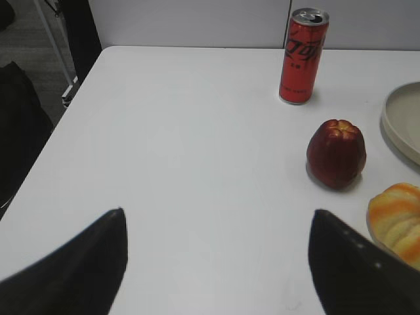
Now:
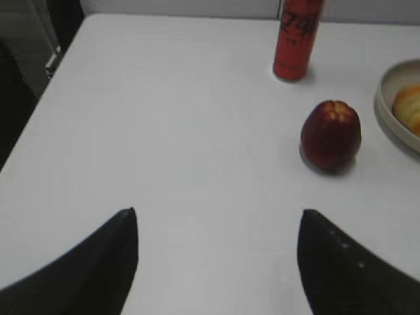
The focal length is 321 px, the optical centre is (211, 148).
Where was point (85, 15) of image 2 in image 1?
[103, 47]
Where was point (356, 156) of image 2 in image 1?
[361, 172]
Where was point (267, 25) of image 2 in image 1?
[273, 54]
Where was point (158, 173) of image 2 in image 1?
[169, 190]
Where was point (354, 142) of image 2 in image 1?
[359, 159]
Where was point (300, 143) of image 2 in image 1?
[306, 160]
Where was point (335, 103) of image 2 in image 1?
[339, 122]
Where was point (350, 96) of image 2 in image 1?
[355, 116]
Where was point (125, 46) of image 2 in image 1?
[138, 74]
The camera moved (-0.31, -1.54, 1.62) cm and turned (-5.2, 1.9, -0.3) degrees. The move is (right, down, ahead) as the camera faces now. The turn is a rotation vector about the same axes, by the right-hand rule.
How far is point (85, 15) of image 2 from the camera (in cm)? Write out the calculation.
Match in image 1: (103, 47)
Lens distortion: small
Corrected for the turn = (103, 47) rotated by (5.2, -1.9, 0.3) degrees = (88, 12)
Disparity in x = 88 − 85 = 3 px, too small to triangulate
Depth ≈ 67.8 cm
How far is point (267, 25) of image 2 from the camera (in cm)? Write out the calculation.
Match in image 1: (273, 54)
Lens distortion: small
Corrected for the turn = (273, 54) rotated by (5.2, -1.9, 0.3) degrees = (264, 22)
Disparity in x = 264 − 267 = -3 px, too small to triangulate
Depth ≈ 64.6 cm
